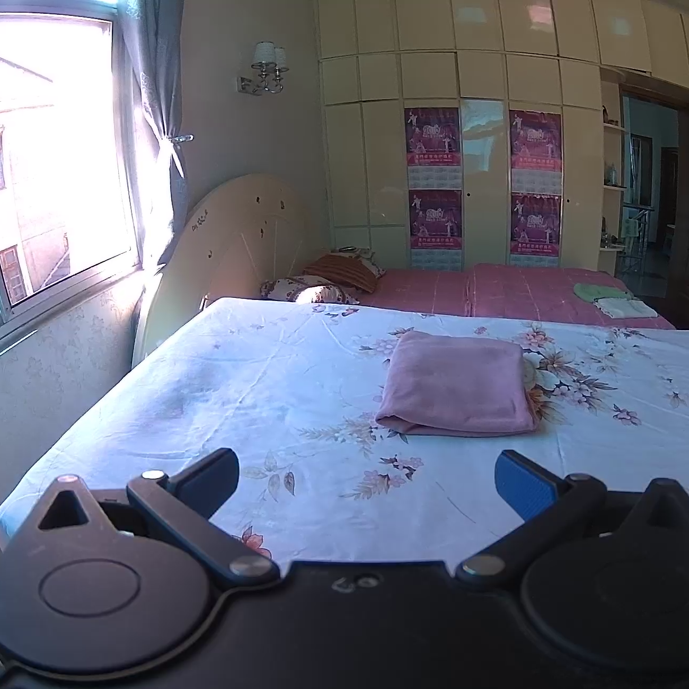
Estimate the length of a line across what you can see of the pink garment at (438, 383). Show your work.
Physical size ≈ 21.8 cm
Endpoints: (387, 381), (524, 388)
Apparent size = √((524 − 387)² + (388 − 381)²) = 137 px
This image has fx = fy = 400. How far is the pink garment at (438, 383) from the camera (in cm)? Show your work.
Depth = focal length × physical size / apparent size = 400 × 21.8 / 137 = 63.6 cm
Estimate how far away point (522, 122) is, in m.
2.265
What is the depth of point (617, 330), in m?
0.826
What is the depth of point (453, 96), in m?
2.274
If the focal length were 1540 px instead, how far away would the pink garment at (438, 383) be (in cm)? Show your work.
Depth = focal length × physical size / apparent size = 1540 × 21.8 / 137 = 245.1 cm
